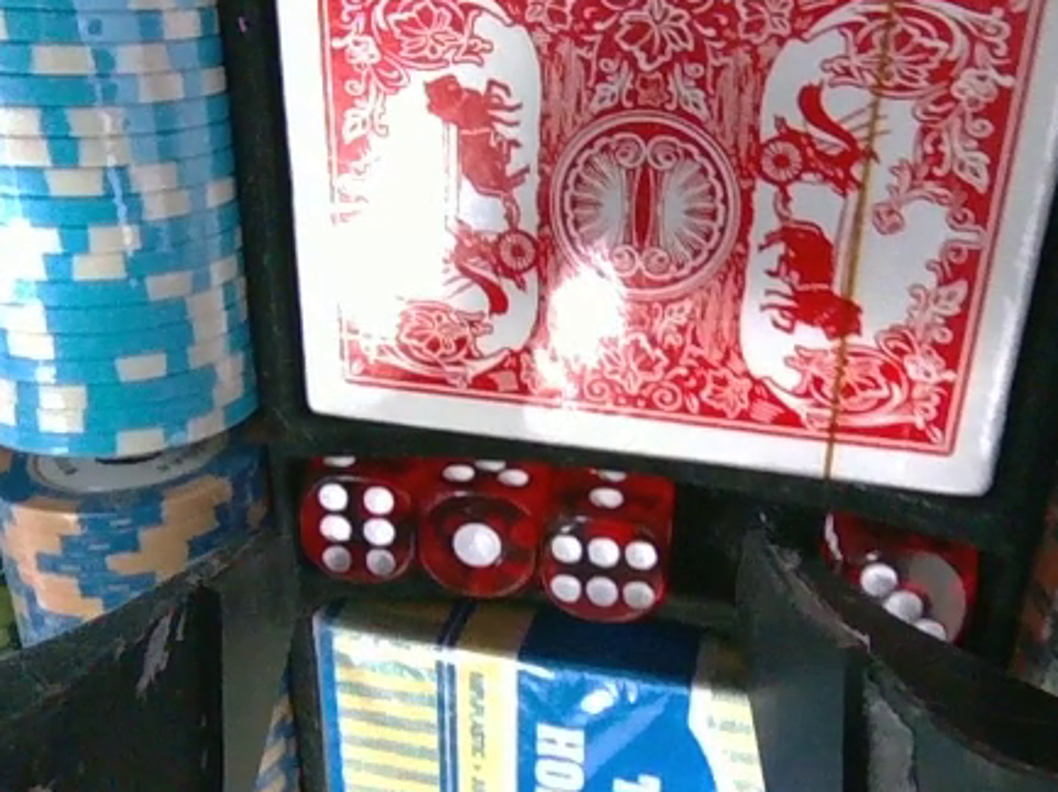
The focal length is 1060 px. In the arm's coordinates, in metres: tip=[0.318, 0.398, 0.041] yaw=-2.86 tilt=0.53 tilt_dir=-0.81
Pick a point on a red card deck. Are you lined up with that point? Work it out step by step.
Red card deck: pixel (651, 184)
Where the gripper would land: (515, 556)
Error right in the picture ~ 0.017 m
Error up in the picture ~ 0.052 m
Picture right, in the arm's axes = (cos(yaw), sin(yaw)) = (cos(-2.86), sin(-2.86)) = (-0.961, -0.278)
Picture up, in the arm's axes = (-sin(yaw), cos(yaw)) = (0.278, -0.961)
Move = error right * picture right + error up * picture up = 0.017 * (-0.961, -0.278) + 0.052 * (0.278, -0.961) = (-0.002, -0.055) m
Goal = tip + move = (0.318, 0.398) + (-0.002, -0.055) = (0.316, 0.343) m
Length of the move = sqrt((-0.002)**2 + (-0.055)**2) = 0.055 m
Lined up (within 0.02 m)? 0.055 >= 0.02, so no
